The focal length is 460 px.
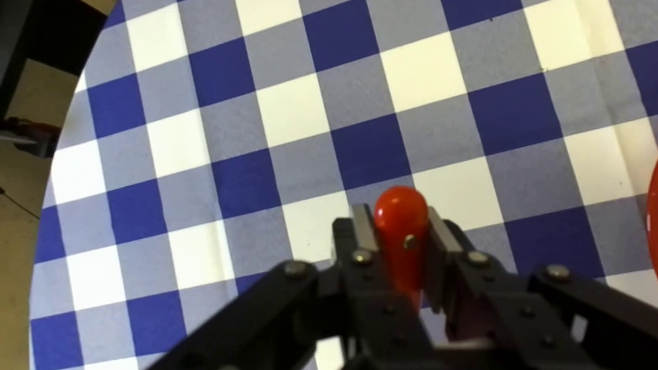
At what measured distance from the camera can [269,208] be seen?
0.307m

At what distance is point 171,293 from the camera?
1.045 ft

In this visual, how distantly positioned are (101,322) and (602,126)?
355 millimetres

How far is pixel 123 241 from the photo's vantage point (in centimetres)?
32.7

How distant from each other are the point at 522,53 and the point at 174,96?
9.09 inches

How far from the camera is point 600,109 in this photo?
271mm

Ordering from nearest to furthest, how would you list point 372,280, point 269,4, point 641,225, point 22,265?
point 372,280 → point 641,225 → point 269,4 → point 22,265

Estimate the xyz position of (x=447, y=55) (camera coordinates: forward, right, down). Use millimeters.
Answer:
(288, 73, -81)

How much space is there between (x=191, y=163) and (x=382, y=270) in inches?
8.97

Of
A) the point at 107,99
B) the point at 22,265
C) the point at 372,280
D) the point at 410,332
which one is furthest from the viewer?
the point at 22,265

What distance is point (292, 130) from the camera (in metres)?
0.306

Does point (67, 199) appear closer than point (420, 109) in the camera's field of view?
No

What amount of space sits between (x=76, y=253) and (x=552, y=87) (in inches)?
13.53

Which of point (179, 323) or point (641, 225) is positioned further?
point (179, 323)

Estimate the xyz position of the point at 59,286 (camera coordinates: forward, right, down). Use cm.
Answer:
(33.6, -20.4, 7.7)

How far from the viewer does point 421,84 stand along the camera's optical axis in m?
0.291

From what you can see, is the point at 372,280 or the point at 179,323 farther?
the point at 179,323

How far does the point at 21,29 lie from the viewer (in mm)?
348

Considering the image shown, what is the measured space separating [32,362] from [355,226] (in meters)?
0.326

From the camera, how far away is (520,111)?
27.9 cm

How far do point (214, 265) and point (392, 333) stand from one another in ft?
0.789

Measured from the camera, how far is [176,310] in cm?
31.7

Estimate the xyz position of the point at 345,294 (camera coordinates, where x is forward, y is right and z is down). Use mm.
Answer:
(116, 4, 28)
